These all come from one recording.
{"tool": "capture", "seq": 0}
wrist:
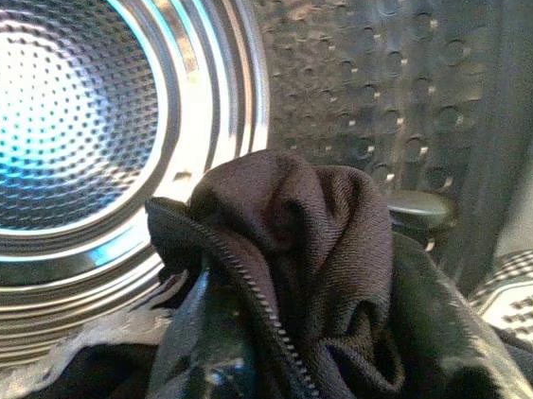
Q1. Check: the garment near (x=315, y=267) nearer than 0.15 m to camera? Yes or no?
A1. Yes.

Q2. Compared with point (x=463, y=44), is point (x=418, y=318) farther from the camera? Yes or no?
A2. No.

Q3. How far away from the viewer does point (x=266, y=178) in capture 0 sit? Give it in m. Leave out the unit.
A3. 0.080

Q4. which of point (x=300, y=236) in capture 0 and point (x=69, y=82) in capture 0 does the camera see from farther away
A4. point (x=69, y=82) in capture 0

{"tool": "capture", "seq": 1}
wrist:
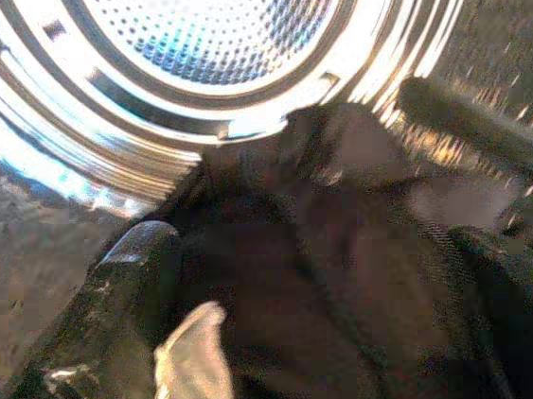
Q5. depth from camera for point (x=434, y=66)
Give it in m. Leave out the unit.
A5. 0.501

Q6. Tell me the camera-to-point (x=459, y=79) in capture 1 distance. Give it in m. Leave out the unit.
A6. 0.487

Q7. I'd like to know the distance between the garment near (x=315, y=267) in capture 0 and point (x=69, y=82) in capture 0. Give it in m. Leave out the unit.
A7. 0.518

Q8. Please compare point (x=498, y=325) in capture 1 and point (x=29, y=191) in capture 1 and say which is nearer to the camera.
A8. point (x=498, y=325) in capture 1

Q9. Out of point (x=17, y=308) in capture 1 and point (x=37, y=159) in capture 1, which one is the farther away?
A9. point (x=37, y=159) in capture 1

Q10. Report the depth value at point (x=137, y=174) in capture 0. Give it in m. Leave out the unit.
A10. 0.552

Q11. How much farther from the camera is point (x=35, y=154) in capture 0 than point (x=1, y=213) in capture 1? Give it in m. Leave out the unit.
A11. 0.152

